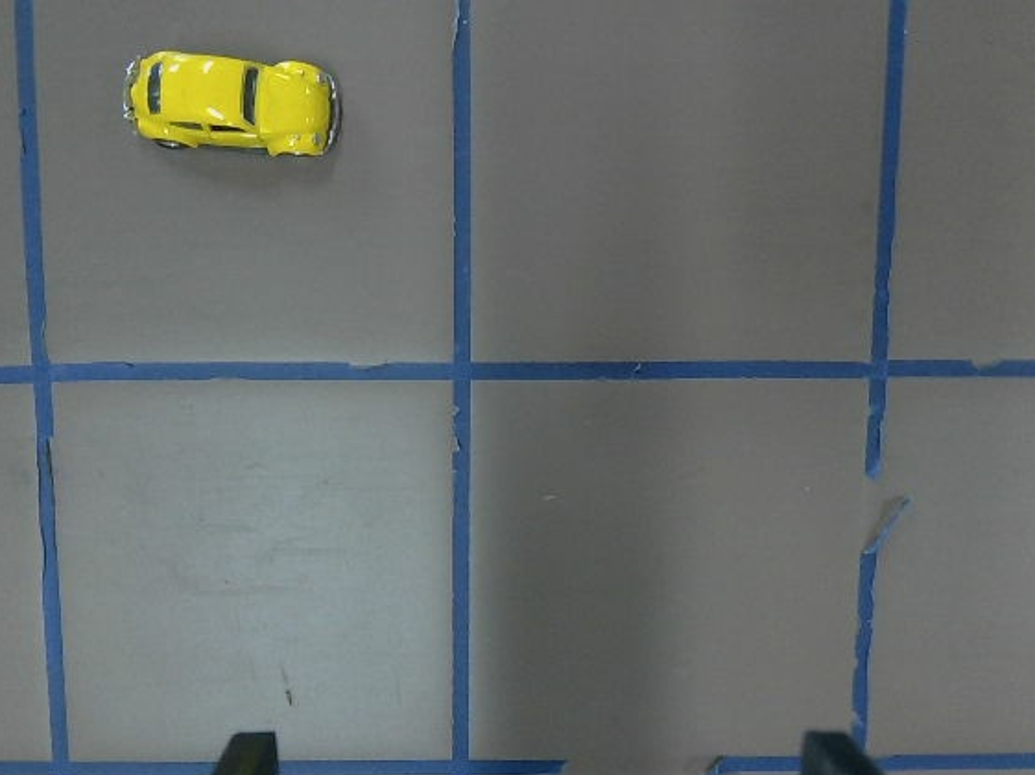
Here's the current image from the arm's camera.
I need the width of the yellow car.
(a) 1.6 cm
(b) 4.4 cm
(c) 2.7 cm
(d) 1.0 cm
b
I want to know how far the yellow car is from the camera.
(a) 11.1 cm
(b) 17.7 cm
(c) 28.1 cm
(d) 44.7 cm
d
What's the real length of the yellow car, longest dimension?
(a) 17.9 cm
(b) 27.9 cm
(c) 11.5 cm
c
